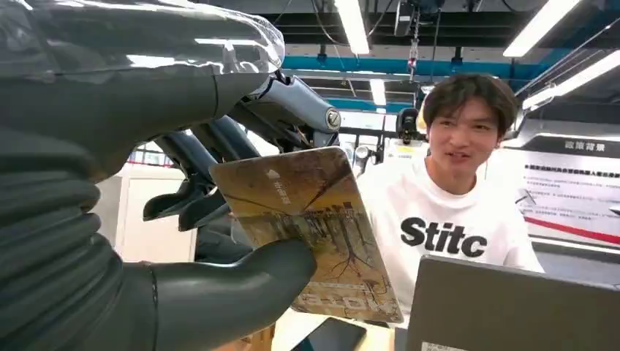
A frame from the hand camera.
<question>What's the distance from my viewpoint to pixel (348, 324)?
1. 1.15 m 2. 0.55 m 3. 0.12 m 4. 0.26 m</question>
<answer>2</answer>
